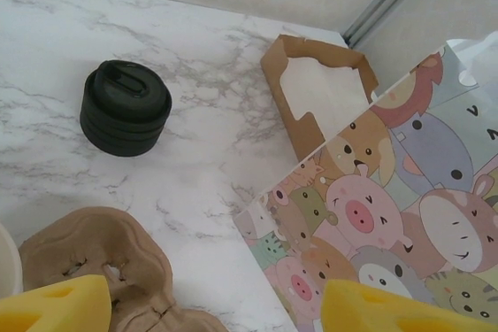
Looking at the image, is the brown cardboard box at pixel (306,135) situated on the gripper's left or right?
Right.
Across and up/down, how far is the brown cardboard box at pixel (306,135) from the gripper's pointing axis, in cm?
Move the gripper 12.0 cm to the right and 10.2 cm down.
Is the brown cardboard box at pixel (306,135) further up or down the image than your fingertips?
The brown cardboard box at pixel (306,135) is further up in the image.
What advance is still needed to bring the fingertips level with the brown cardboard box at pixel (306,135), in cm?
Something like 38.5 cm.
